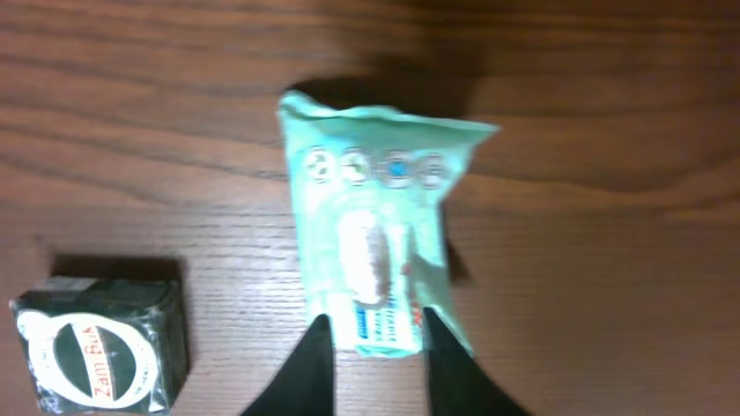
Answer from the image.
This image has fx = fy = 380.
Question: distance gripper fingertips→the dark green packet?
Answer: 13.8 cm

